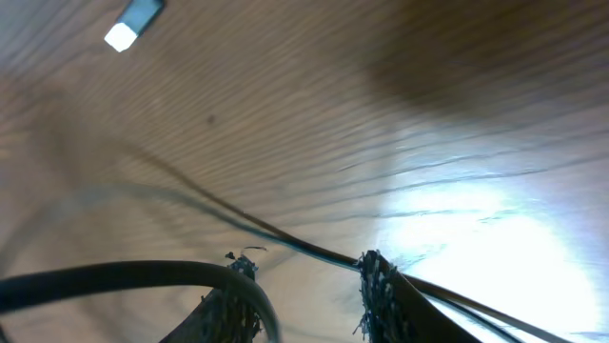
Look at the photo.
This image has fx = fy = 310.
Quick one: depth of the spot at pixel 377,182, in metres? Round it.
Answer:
Estimated at 0.16 metres.
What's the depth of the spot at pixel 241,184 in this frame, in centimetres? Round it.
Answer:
That's 21 centimetres.
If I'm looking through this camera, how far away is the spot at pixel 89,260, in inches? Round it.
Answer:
I'd say 14 inches.
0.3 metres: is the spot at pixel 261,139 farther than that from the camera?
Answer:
No
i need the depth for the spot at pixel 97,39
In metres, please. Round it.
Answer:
0.23 metres, roughly.
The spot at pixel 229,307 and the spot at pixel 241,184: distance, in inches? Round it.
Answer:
I'd say 5 inches.
